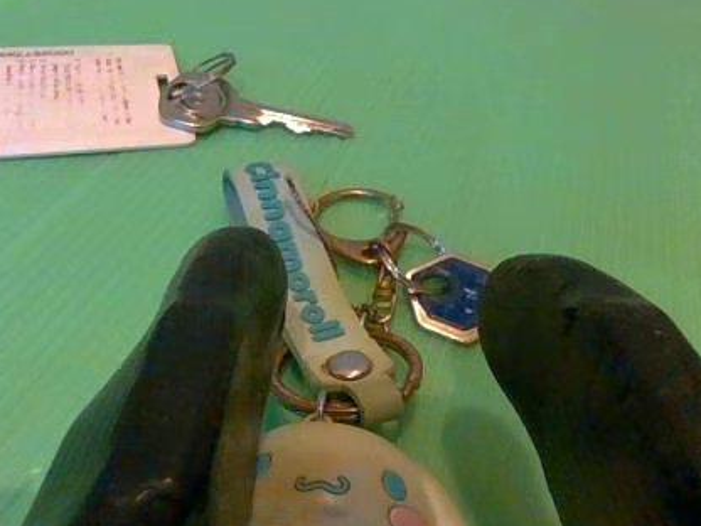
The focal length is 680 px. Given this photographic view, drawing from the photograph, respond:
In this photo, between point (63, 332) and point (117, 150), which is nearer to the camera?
point (63, 332)

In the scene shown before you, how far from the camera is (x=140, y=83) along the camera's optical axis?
179mm

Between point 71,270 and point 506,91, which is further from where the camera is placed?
point 506,91

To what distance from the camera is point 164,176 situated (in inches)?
6.00

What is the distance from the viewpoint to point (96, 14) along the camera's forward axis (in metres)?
0.209

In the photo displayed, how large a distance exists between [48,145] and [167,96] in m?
0.033

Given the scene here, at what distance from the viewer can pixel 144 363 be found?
0.228 feet

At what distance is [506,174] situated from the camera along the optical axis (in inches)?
6.44

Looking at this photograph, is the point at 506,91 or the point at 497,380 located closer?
the point at 497,380

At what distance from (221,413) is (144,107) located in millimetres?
125

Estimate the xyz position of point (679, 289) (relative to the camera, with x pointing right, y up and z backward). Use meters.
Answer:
(0.067, -0.005, -0.141)

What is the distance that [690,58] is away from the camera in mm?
222

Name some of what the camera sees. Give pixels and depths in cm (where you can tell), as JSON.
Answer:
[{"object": "blue strap", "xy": [292, 262]}, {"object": "silver key", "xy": [250, 117], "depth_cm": 16.9}]

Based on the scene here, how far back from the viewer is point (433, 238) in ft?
0.471

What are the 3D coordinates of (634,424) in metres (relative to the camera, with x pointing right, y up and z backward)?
(0.027, -0.015, -0.067)

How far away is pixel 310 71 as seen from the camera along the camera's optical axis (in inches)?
7.60

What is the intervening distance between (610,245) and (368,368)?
0.068 meters

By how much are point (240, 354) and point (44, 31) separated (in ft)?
0.542
